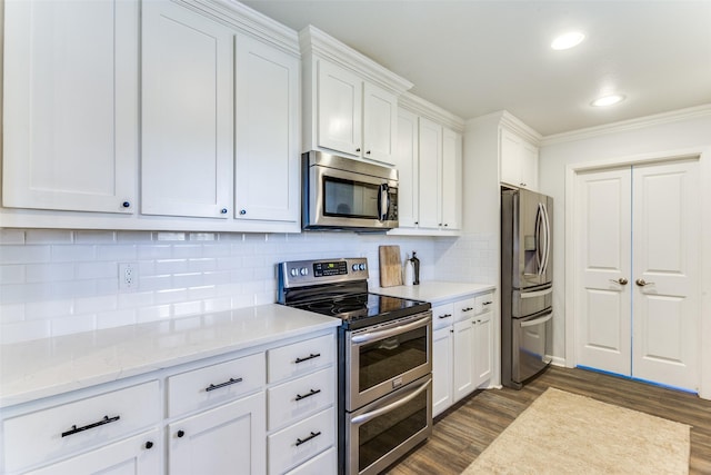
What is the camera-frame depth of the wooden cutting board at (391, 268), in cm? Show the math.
Opposite edges: (389, 245), (391, 287)
Real size parallel to the image plane ≈ 37.4 cm
Size in pixels = √((391 − 389)² + (287 − 245)²) = 42 px
Focal length ≈ 340 px
Depth = focal length × real size ÷ size in pixels = 340 × 37.4 ÷ 42 = 302.8 cm
